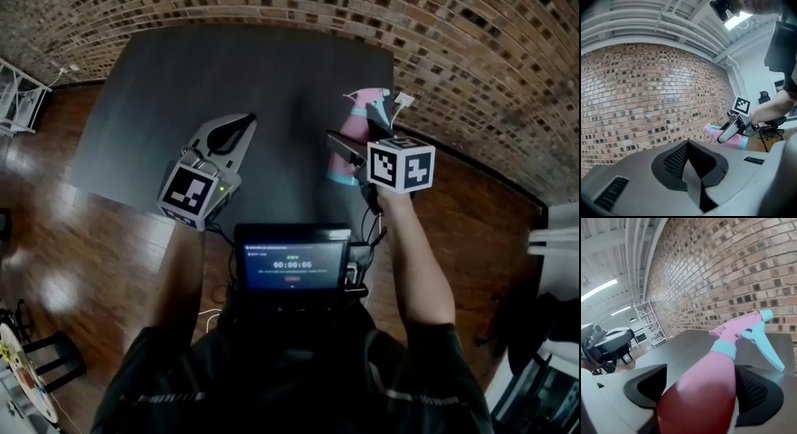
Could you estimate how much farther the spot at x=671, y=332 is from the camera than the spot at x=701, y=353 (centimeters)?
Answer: 198.0
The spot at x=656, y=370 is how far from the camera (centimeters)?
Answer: 6.9
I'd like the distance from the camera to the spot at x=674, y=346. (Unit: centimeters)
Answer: 83.2
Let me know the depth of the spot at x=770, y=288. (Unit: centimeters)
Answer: 32.7
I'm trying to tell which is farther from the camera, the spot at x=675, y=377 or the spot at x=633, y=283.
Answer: spot at x=633, y=283
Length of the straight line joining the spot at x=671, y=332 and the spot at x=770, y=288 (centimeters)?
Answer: 246.1
